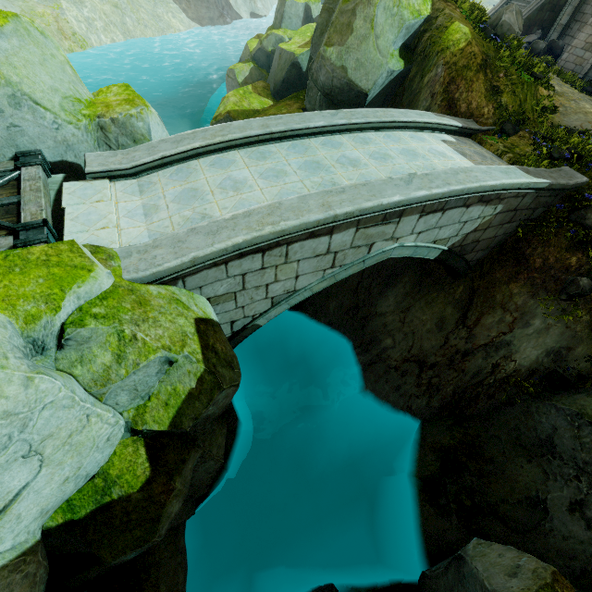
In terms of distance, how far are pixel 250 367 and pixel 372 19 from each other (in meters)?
13.7

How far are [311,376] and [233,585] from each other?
25.4 feet

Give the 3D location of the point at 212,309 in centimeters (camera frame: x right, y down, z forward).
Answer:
(-161, 26, 570)

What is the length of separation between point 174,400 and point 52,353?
1.66 meters

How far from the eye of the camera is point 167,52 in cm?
3941

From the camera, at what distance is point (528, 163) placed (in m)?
8.15

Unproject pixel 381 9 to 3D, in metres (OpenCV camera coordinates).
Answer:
(2.74, -9.16, 9.47)

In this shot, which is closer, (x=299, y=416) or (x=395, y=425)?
(x=395, y=425)

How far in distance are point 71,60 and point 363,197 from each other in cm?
4362

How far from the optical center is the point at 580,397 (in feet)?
26.6

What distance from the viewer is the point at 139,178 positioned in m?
6.44

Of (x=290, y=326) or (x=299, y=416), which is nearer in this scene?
(x=299, y=416)

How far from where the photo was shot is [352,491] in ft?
38.6

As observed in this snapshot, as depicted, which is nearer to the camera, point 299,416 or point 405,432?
point 405,432

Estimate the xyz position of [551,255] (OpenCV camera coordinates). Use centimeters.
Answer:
(763, -120, 883)

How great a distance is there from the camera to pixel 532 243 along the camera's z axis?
354 inches

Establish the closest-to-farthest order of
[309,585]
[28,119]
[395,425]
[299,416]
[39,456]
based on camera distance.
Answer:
[39,456], [28,119], [309,585], [395,425], [299,416]

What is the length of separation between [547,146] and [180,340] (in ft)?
38.4

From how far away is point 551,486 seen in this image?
7941 millimetres

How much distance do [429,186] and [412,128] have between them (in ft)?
12.1

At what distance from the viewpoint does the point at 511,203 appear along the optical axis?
756 centimetres

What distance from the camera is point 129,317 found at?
159 inches

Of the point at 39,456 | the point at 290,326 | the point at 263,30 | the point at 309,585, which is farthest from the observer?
the point at 263,30
